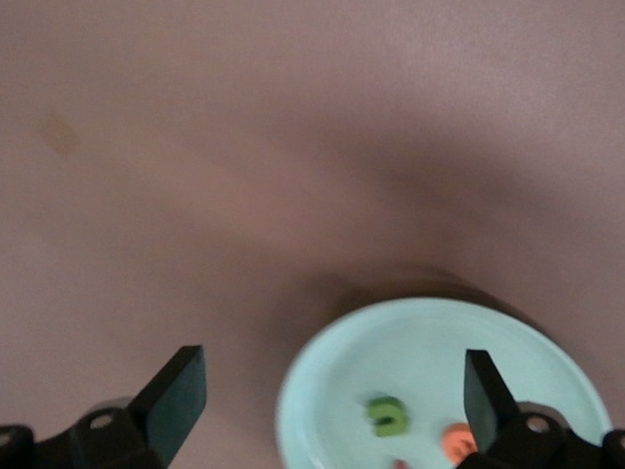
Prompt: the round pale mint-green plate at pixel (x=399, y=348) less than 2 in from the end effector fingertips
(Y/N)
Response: N

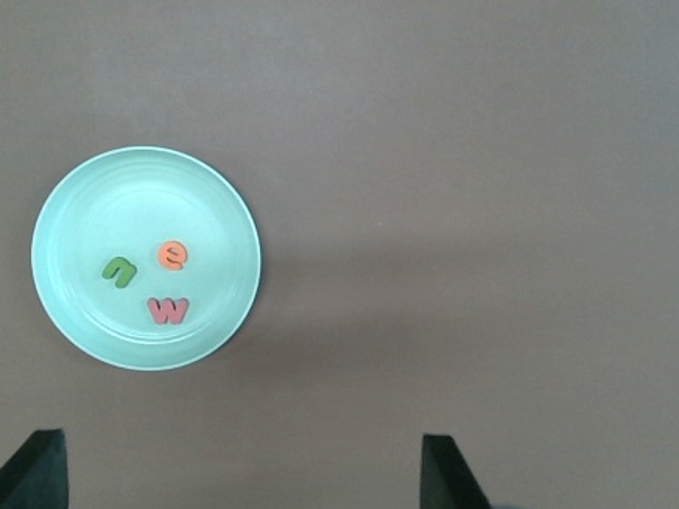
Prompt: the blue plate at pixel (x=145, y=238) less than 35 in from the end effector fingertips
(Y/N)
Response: Y

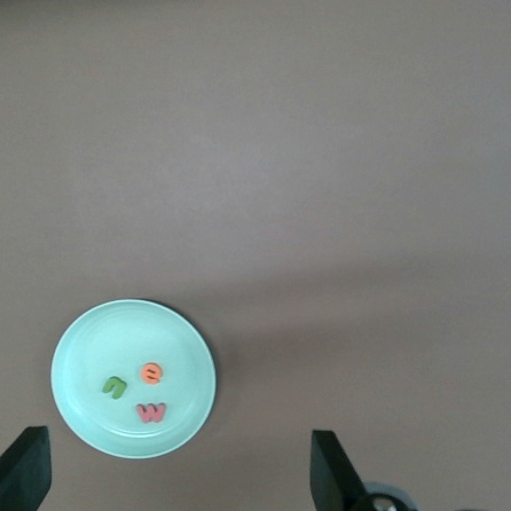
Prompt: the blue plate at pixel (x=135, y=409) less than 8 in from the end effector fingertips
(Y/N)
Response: N

